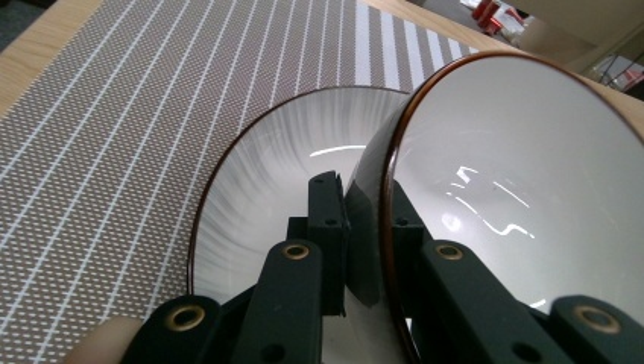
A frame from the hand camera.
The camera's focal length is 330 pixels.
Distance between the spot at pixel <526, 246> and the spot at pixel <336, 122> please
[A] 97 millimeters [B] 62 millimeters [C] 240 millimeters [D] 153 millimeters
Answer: [A]
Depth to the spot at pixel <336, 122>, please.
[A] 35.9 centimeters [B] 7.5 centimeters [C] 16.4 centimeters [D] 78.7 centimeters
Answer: [C]
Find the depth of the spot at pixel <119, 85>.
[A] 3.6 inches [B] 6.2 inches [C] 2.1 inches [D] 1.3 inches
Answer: [B]
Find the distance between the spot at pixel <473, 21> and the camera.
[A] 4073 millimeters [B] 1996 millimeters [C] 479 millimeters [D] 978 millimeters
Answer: [B]
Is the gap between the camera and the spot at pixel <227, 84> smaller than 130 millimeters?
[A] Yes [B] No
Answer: [B]
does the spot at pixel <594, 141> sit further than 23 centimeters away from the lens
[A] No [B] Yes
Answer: [A]
